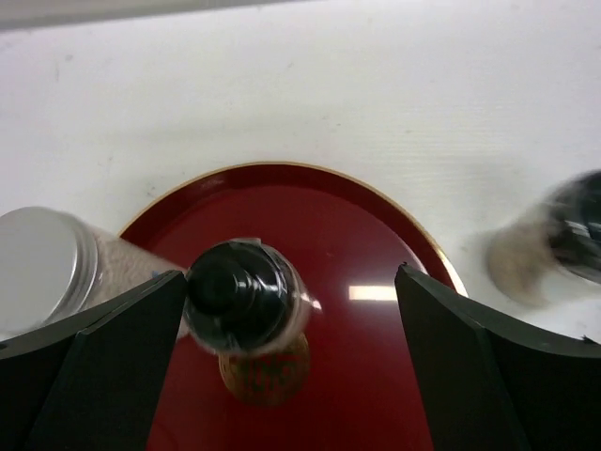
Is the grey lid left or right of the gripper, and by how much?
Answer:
105 mm left
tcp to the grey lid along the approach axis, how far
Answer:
approximately 14 mm
